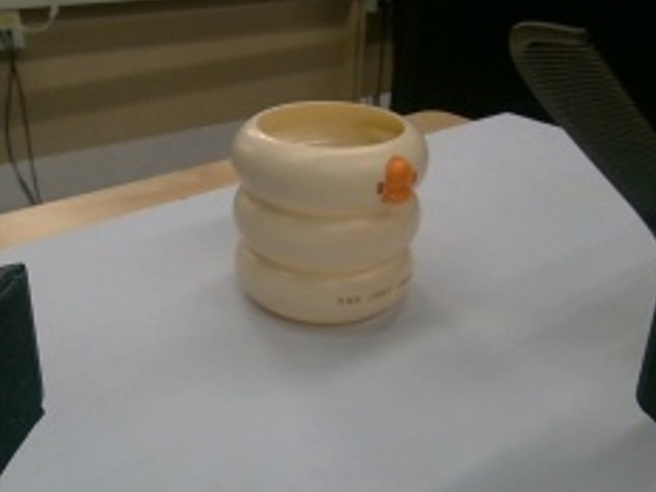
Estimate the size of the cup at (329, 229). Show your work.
Physical size ≈ 12.7 cm
Edge pixels: (329, 102), (329, 321)
Size in the image = 321 - 102 = 219 px
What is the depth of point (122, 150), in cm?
168.9
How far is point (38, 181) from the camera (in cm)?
160.5
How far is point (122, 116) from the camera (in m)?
1.634
